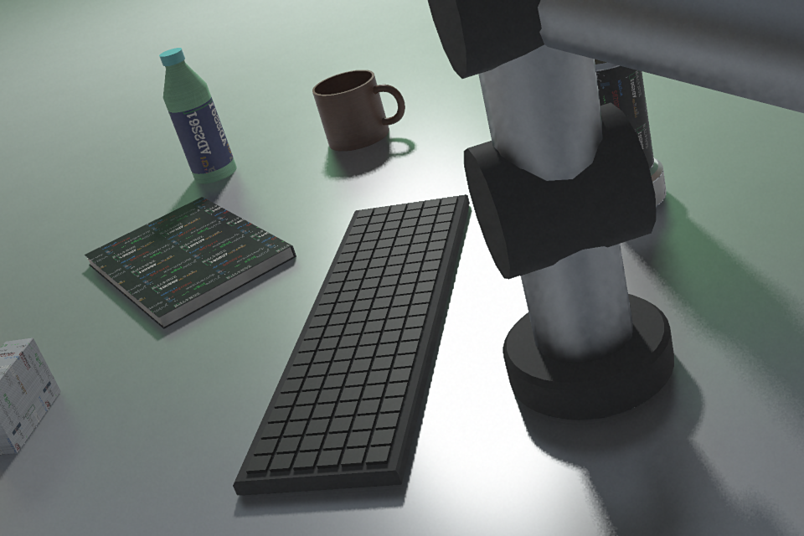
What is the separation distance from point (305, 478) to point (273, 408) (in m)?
0.100

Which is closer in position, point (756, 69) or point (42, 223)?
point (756, 69)

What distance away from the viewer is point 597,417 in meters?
0.720

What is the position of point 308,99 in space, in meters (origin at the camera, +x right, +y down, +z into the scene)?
(-0.144, -0.259, 1.527)

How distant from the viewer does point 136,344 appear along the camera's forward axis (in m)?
0.994

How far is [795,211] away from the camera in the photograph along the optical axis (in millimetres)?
902

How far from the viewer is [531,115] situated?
62.7cm

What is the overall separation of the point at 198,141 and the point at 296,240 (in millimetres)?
274

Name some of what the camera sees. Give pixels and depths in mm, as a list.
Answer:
- book (188,260): 1099 mm
- mug (354,110): 1273 mm

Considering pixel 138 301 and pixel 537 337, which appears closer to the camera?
pixel 537 337

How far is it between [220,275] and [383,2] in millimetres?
1028

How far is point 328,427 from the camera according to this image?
773 mm

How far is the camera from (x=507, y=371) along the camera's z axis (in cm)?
76.0

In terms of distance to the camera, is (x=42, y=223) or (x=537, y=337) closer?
(x=537, y=337)

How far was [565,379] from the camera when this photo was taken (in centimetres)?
71.6

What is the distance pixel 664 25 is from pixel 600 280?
21.3cm

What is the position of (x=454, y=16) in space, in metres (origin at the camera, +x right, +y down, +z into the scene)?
(0.031, -0.147, 0.582)

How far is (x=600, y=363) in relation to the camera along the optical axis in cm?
72.2
